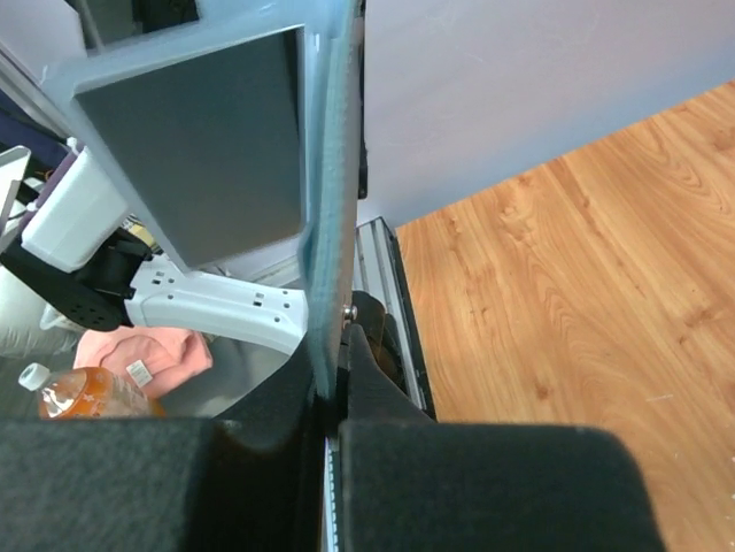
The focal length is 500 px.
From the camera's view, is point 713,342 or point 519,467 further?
point 713,342

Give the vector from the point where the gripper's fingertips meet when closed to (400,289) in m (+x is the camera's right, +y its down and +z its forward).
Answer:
(0.054, 0.000, 0.544)

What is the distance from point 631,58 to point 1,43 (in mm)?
798

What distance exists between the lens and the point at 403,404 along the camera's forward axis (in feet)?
0.28

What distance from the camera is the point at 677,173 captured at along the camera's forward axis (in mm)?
607

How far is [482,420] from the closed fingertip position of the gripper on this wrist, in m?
0.41

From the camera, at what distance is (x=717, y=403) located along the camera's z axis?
1.424 ft

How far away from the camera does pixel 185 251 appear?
0.17m

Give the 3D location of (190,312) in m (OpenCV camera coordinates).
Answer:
(-0.175, 0.036, 0.484)

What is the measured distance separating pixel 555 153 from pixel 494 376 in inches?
15.64

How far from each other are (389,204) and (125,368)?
478 mm

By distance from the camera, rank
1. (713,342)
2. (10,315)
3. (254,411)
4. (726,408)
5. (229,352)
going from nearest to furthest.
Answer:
(254,411)
(726,408)
(713,342)
(229,352)
(10,315)

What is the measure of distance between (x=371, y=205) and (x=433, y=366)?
1.021 feet

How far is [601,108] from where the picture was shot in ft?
2.35

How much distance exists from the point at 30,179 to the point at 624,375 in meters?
0.65

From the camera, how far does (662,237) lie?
0.56 metres

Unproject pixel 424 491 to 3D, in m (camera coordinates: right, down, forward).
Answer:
(0.004, 0.014, 0.031)

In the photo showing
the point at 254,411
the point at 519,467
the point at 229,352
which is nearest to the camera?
the point at 519,467

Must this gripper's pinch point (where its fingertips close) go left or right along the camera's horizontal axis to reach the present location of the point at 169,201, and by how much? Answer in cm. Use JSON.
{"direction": "left", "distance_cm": 5.3}

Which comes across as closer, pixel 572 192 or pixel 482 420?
pixel 482 420

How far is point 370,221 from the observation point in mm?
820

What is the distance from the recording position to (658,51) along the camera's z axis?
66.6cm

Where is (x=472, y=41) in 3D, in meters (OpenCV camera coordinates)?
(0.135, -0.301, 0.633)

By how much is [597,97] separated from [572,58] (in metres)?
0.08

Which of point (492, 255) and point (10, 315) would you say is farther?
point (10, 315)

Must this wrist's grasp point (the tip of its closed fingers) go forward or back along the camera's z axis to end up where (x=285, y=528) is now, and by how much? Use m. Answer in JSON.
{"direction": "back", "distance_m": 0.090}

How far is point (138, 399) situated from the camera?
684 millimetres
